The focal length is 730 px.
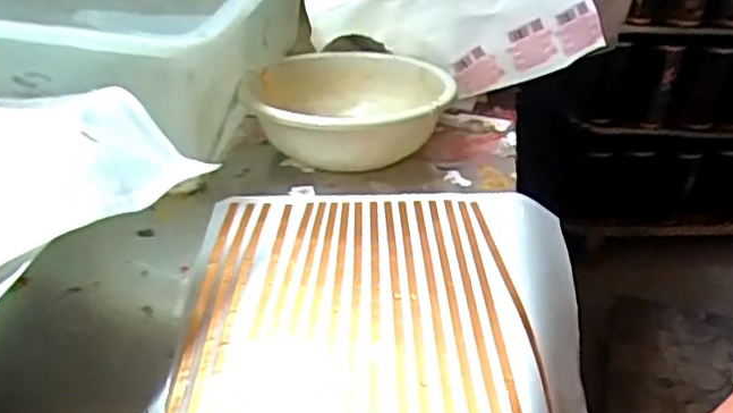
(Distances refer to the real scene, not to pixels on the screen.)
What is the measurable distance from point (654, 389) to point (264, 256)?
0.82 m

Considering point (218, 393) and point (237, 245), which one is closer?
point (218, 393)

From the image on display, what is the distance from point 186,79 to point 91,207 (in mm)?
171

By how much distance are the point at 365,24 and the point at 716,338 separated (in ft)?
2.82

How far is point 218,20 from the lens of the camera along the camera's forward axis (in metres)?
0.64

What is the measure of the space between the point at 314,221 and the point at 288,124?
8.2 cm

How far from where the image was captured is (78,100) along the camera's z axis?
45.7 cm

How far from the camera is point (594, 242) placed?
151.5 centimetres

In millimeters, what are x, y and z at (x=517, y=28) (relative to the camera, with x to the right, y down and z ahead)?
(148, -174, 714)

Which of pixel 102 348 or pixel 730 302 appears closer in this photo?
pixel 102 348

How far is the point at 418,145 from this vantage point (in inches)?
25.72

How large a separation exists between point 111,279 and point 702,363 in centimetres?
100.1

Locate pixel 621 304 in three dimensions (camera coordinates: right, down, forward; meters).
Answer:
(0.444, 0.171, 1.265)

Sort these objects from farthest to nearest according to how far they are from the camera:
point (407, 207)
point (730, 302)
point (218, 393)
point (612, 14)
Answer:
point (730, 302) > point (612, 14) > point (407, 207) > point (218, 393)

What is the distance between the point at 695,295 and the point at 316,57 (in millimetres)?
1152

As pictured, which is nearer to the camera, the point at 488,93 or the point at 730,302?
the point at 488,93

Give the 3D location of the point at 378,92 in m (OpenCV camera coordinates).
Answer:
(0.013, -0.118, 0.754)

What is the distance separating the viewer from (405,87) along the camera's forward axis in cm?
74.5

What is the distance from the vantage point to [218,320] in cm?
46.6

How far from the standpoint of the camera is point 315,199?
1.967ft

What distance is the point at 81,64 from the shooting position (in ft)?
1.71

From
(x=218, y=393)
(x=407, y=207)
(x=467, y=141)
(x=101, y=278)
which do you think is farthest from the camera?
(x=467, y=141)

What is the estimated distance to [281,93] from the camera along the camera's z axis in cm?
71.8
